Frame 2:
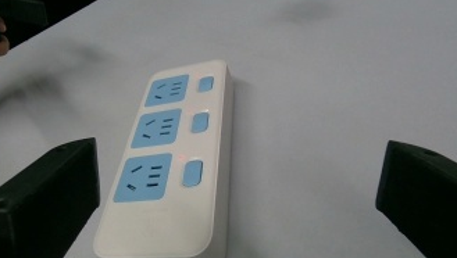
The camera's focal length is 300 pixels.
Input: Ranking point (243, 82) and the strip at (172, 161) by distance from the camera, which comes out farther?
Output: Point (243, 82).
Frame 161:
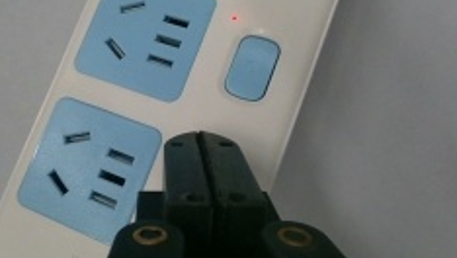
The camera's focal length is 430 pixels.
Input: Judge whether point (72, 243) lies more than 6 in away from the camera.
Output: No.
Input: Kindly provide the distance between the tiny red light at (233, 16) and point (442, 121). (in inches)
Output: 2.9 in.
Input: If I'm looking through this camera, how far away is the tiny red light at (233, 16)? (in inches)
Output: 4.8 in.
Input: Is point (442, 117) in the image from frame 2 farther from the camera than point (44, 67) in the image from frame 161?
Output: Yes.
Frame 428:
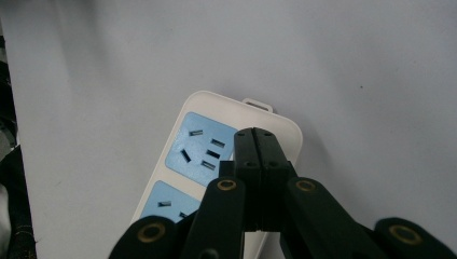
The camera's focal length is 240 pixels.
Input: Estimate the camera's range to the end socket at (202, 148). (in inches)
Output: 5.0 in.
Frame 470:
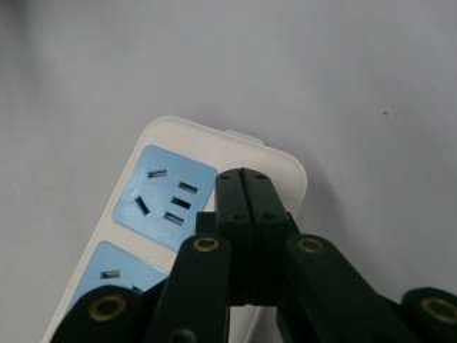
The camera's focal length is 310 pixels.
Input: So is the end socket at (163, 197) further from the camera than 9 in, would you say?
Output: No.
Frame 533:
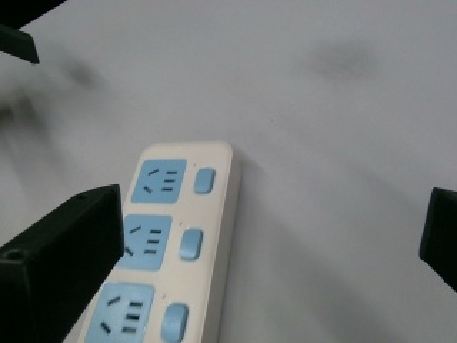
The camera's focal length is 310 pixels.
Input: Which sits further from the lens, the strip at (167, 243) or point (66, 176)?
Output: Point (66, 176).
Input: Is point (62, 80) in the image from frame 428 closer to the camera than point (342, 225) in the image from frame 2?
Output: No.
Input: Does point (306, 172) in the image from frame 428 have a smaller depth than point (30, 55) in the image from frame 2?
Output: Yes.
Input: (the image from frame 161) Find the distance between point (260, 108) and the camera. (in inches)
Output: 4.6 in.
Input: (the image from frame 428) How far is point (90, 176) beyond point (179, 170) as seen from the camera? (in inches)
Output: 2.0 in.
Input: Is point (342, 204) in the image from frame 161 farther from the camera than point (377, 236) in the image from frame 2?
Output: No.
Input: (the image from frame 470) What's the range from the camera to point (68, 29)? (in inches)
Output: 7.7 in.
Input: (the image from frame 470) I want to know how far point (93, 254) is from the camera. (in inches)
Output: 4.6 in.
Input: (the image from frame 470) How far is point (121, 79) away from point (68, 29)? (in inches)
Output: 2.5 in.
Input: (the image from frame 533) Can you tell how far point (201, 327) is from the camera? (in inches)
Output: 6.2 in.
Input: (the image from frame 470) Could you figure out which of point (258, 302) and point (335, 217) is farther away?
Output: Point (335, 217).
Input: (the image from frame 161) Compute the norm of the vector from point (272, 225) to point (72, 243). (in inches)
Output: 2.5 in.
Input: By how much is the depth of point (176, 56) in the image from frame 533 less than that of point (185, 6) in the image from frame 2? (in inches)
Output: 3.6 in.
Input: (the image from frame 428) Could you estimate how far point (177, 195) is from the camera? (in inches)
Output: 5.0 in.
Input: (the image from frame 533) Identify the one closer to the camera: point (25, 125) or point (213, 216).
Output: Point (213, 216).
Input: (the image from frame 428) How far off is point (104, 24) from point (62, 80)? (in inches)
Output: 2.5 in.
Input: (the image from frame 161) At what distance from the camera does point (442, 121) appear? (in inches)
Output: 5.7 in.
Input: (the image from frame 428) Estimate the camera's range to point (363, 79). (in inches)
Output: 5.6 in.
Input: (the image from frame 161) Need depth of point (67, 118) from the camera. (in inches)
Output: 4.6 in.
